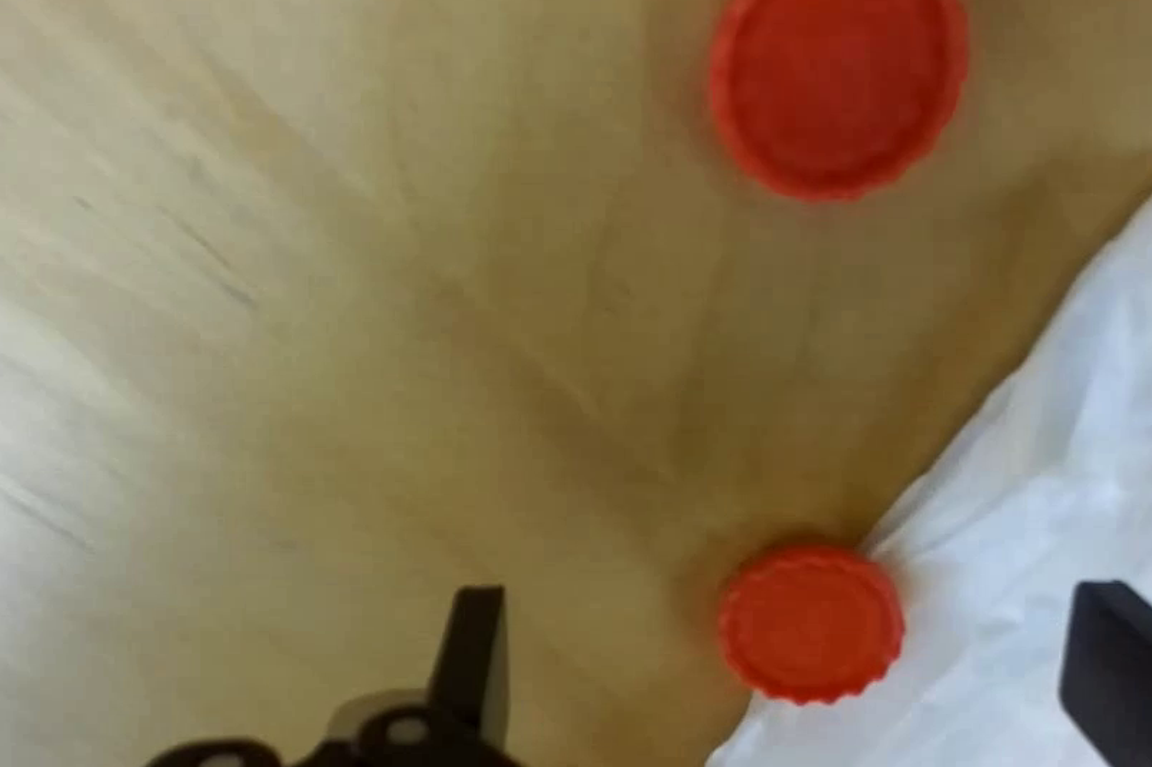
(1) To centre the red disc in a zoomed-in view, which direction should the view window pan, right or left?
Solution: right
(2) Moving the red disc away from the photo's centre by pushing: which side is the pusher on, right or left?
Solution: left
